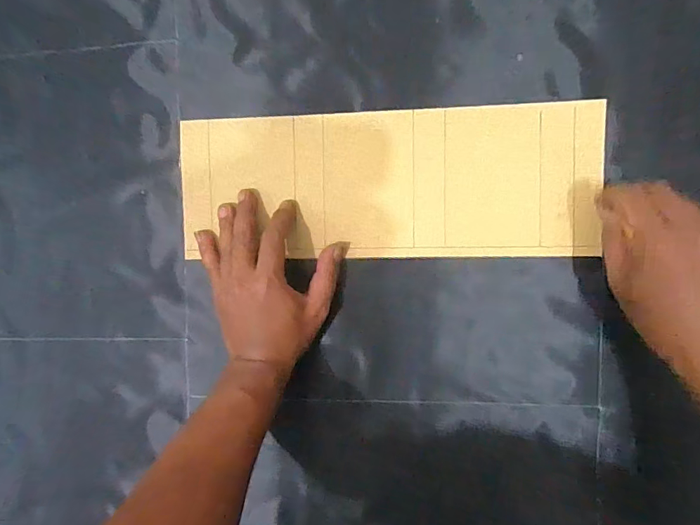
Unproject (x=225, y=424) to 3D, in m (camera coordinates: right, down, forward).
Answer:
(-0.090, 0.118, 0.316)

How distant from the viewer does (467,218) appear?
1.253ft

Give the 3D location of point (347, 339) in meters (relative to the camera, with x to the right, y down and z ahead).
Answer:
(-0.002, 0.072, 0.405)

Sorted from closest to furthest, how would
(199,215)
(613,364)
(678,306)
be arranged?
(678,306), (613,364), (199,215)

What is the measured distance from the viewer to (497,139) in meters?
0.377

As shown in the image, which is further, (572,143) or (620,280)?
(572,143)

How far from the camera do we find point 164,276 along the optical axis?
971mm

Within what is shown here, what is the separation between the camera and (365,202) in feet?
1.292

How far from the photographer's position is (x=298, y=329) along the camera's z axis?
36.5 cm

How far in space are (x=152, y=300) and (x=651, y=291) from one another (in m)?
0.951

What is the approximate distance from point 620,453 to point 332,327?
272mm

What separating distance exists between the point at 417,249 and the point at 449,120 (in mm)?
114

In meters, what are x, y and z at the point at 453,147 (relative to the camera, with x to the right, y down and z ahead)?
(0.090, -0.100, 0.381)

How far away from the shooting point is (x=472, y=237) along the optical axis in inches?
15.06

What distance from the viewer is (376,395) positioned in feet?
1.344

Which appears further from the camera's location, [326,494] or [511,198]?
[326,494]

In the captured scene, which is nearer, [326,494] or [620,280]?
[620,280]

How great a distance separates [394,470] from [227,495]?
18.0 centimetres

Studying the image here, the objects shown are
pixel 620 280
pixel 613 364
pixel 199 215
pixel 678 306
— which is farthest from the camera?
pixel 199 215

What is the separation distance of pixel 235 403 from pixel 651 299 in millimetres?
306

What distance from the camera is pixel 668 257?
0.280 m

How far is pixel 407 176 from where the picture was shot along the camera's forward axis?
0.385 meters

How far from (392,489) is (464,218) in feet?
0.874
